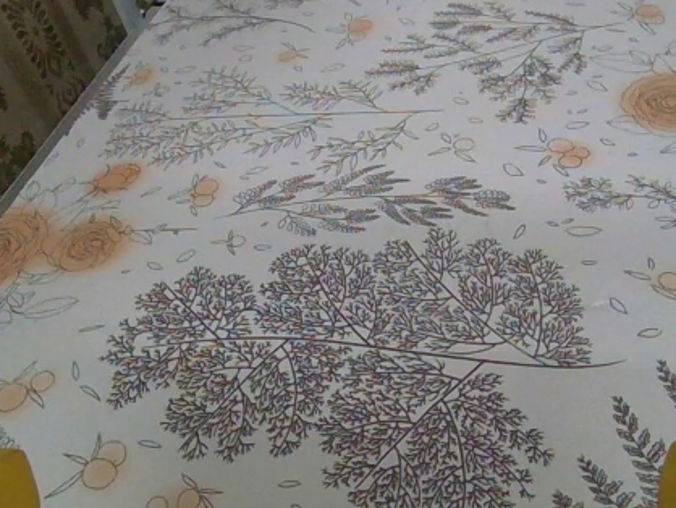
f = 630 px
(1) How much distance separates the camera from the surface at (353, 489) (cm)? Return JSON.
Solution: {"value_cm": 17.0}
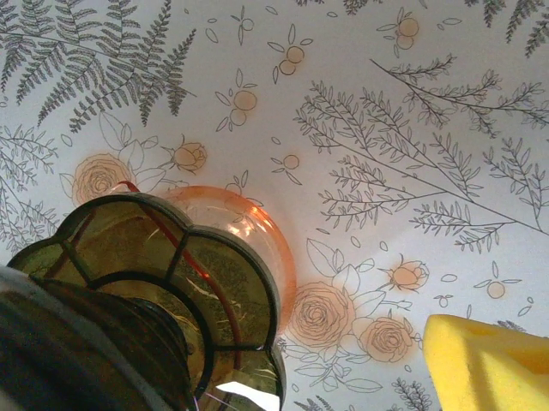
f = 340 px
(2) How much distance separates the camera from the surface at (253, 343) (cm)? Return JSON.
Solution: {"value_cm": 10.5}
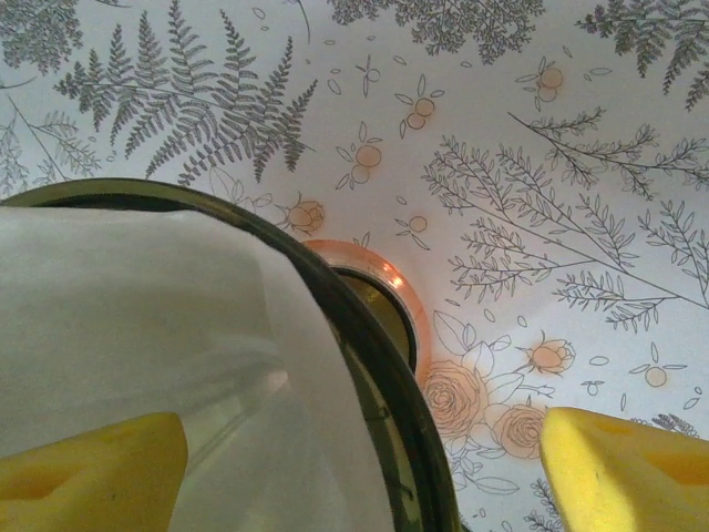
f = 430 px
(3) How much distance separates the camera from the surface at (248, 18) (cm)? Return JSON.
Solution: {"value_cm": 23.3}
